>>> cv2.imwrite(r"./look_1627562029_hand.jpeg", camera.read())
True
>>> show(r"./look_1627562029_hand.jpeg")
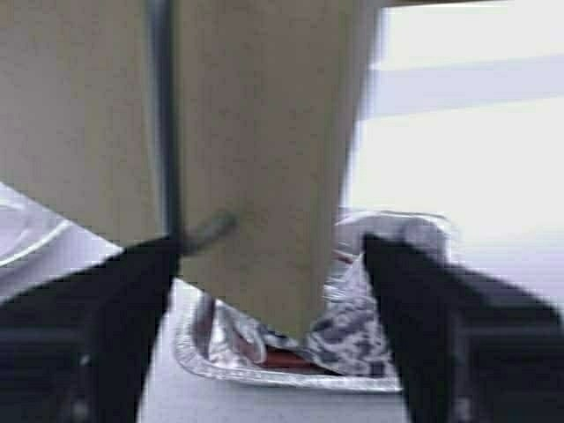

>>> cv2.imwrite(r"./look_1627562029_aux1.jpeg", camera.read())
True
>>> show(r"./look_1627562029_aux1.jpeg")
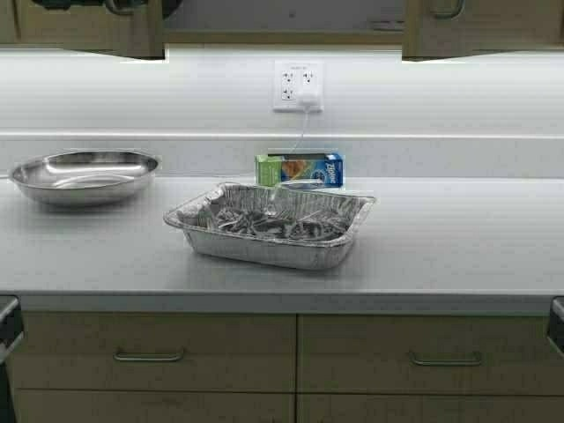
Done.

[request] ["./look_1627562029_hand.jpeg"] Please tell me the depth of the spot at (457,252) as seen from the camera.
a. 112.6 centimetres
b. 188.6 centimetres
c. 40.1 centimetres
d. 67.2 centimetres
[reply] d
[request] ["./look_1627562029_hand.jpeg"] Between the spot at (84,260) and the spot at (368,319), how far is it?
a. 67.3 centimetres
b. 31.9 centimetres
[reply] b
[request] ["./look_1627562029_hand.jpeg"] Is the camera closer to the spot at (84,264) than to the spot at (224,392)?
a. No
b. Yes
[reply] a
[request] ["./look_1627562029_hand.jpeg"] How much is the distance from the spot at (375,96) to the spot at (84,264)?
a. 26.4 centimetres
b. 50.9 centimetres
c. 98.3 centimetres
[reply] b
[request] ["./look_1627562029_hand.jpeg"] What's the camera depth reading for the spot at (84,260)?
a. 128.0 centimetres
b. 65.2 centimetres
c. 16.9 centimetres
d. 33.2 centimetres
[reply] b
